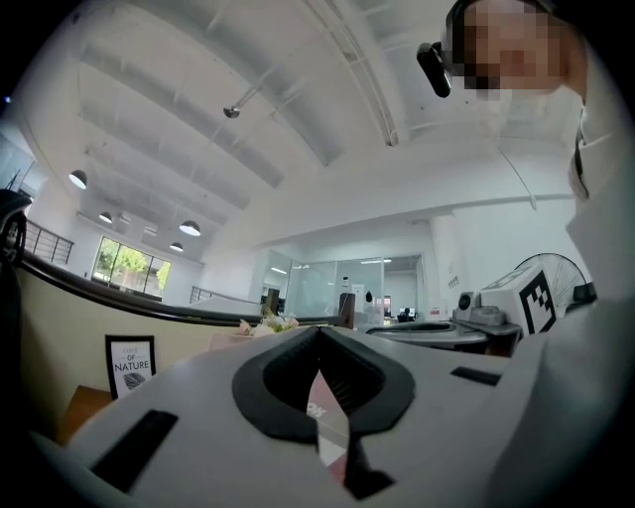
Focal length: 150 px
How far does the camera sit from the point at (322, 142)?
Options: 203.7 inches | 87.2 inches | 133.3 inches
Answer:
87.2 inches
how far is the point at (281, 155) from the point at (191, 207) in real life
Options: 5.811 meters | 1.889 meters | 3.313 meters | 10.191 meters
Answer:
3.313 meters
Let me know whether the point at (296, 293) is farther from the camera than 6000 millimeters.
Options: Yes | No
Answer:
No
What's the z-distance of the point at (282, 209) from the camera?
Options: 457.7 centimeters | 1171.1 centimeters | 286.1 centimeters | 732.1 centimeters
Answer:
286.1 centimeters
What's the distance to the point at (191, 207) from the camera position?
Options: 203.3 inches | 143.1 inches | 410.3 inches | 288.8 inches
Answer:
143.1 inches
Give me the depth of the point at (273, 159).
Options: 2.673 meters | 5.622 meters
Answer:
2.673 meters
